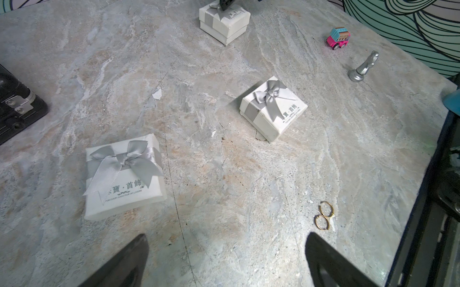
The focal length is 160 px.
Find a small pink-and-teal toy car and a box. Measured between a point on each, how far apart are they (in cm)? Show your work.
Small pink-and-teal toy car: at (337, 40), depth ≈ 36.2 cm
Box: at (270, 107), depth ≈ 23.8 cm
Gap in the image plane ≈ 25.0 cm
Depth gap = 36.2 − 23.8 = 12.4 cm
Distance = √(gap in the image plane² + depth gap²) = √(25.0² + 12.4²) = 27.9 cm
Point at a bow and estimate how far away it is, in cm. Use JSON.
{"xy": [109, 162], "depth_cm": 17.4}
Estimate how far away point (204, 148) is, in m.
0.24
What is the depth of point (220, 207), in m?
0.21
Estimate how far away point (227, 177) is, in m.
0.23
